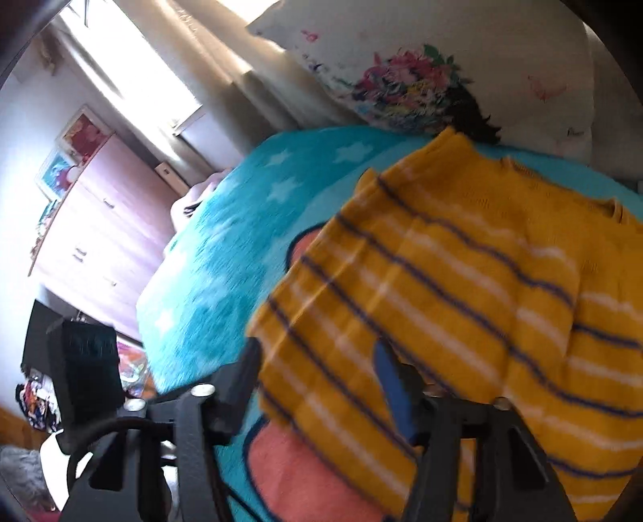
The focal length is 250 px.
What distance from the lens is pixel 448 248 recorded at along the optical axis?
0.508 feet

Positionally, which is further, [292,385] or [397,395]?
[292,385]

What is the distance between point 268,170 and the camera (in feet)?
1.30

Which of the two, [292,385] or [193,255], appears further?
[193,255]

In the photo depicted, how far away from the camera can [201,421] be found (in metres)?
0.06

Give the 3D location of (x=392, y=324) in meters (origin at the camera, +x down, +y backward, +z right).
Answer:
(0.032, -0.150, 0.048)

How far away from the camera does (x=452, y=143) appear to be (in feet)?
0.54

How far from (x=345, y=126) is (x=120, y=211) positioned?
1562 mm

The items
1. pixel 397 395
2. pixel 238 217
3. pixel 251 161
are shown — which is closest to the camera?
pixel 397 395

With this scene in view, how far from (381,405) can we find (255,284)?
183 mm

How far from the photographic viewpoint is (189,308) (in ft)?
1.00

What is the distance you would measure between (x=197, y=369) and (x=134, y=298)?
5.464 ft

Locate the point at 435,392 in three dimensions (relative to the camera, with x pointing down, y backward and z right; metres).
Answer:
(0.041, -0.072, 0.041)

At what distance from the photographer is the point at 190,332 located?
10.92 inches

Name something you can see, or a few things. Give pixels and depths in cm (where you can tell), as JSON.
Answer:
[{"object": "wooden dresser", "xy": [100, 224]}, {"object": "garment", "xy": [461, 289], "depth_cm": 13.8}]

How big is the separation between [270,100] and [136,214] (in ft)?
4.53

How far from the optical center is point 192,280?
1.095 ft

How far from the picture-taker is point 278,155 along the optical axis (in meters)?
0.42
